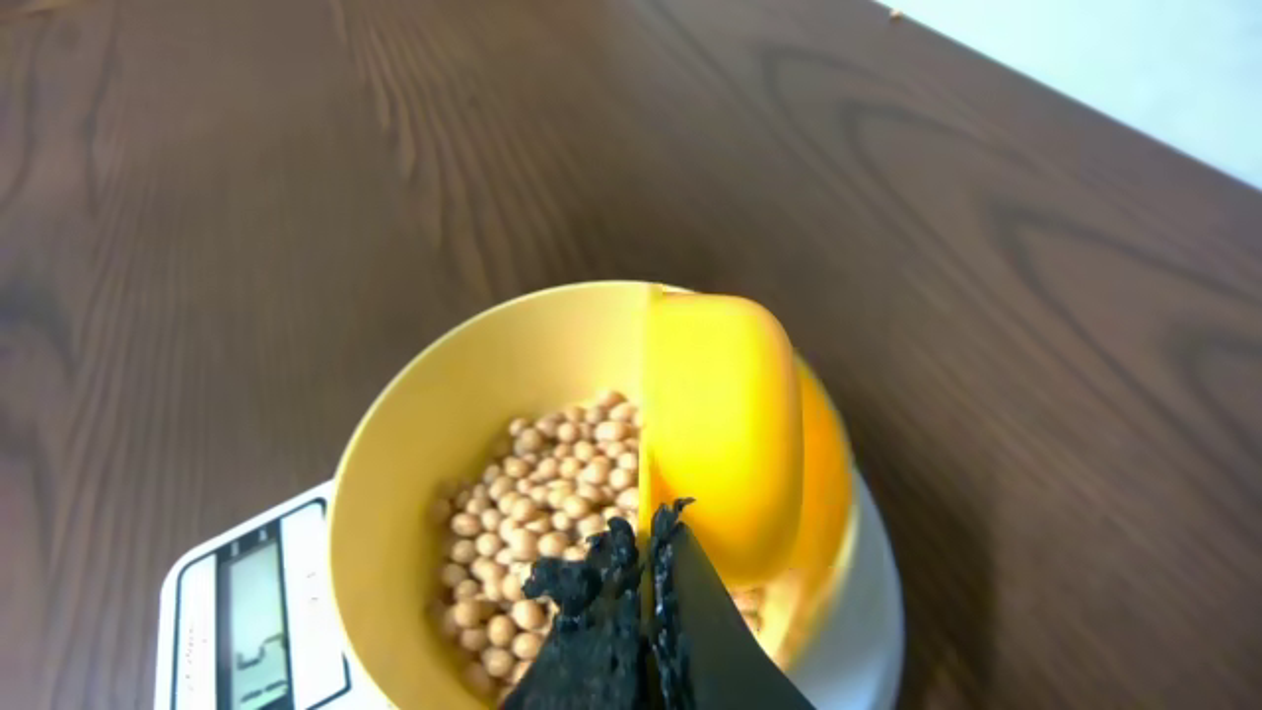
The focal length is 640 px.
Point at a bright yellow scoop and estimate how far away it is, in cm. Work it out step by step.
Pixel: (720, 436)
Edge pixels: (641, 437), (800, 442)
Span in the image = √((800 − 641)² + (442 − 437)²) = 159 px
Actual span ≈ 2.8 cm
Distance = focal length × actual span / span in the image = 640 × 2.8 / 159 = 11.3 cm
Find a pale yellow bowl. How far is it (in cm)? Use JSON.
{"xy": [545, 352], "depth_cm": 19.1}
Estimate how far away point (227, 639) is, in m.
0.20
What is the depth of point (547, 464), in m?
0.18
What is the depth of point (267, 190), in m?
0.39
